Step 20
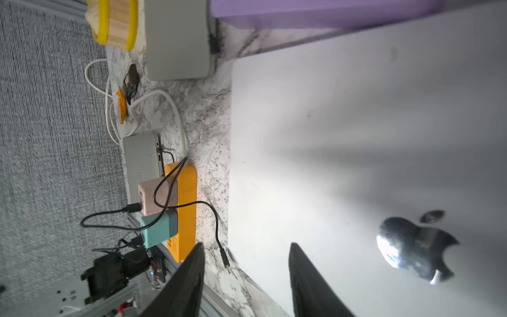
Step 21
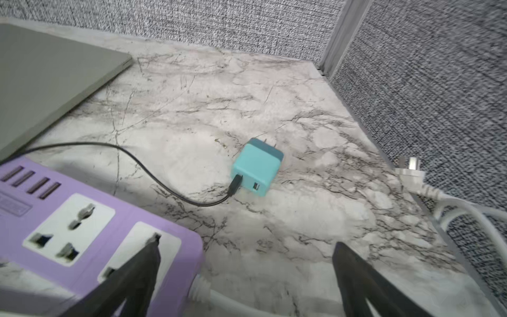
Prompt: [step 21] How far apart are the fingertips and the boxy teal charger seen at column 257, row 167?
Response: 0.089 meters

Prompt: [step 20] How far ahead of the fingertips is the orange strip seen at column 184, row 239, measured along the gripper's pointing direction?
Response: 0.142 meters

